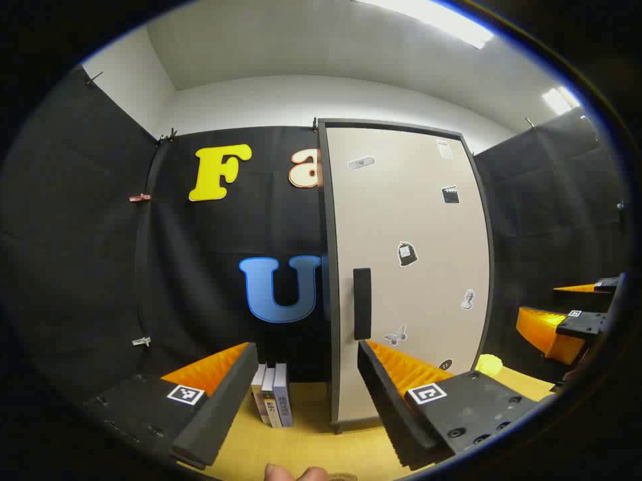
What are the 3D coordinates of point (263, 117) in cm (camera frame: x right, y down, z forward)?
(-30.0, -77.0, 96.8)

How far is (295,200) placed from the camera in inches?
34.17

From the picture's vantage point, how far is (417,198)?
389 millimetres

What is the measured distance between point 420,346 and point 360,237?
28.6 cm

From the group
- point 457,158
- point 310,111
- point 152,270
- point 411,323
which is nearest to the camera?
point 411,323

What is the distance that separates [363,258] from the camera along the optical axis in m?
0.374

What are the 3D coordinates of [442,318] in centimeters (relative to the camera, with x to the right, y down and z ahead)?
(25.2, 18.0, 36.1)

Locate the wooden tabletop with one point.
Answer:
[307, 441]

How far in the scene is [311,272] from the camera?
803mm

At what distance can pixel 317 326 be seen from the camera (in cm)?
77.4

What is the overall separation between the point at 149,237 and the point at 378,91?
65.62 inches

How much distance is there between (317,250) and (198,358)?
771mm

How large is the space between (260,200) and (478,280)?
814 millimetres

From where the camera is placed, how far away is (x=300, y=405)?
557mm

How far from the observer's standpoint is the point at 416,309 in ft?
1.191

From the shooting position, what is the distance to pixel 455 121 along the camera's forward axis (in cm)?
110.6

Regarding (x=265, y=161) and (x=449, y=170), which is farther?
(x=265, y=161)

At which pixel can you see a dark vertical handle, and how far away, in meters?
(362,304), 0.336 meters

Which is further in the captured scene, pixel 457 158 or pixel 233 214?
pixel 233 214
